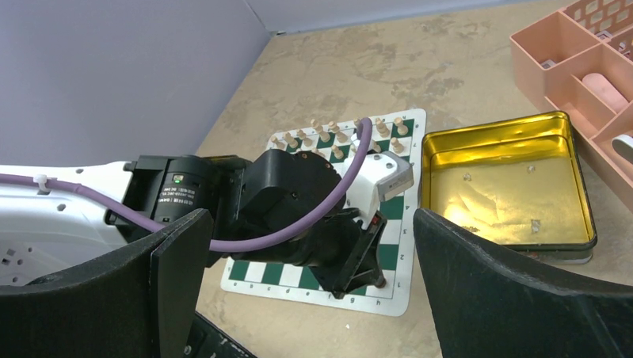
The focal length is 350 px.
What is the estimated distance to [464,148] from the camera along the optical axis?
1.581 ft

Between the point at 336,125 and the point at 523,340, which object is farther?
the point at 336,125

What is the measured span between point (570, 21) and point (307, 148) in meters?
0.435

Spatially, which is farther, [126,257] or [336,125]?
[336,125]

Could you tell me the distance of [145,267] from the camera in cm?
9.1

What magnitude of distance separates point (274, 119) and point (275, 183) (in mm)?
563

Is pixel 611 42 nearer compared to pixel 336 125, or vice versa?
pixel 611 42

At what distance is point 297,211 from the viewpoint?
248mm

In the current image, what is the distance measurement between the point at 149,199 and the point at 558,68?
0.455m

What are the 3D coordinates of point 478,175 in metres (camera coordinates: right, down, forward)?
(0.219, -0.005, 0.465)

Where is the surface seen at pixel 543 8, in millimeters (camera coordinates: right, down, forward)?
(372, -280, 559)

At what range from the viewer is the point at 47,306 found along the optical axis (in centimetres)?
5.8

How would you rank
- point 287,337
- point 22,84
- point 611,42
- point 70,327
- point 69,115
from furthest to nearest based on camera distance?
point 69,115
point 22,84
point 287,337
point 611,42
point 70,327

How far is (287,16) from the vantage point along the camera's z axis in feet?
3.087

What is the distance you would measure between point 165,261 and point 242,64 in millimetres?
965

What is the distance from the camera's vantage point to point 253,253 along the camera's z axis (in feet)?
0.970

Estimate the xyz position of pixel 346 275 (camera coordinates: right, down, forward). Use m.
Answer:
(0.031, 0.098, 0.351)

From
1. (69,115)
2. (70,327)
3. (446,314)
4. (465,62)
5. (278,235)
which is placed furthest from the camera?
(69,115)

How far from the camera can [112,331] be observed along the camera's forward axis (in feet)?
0.250

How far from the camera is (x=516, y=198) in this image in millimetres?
424

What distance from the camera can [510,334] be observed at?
0.248 ft

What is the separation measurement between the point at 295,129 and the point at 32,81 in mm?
502
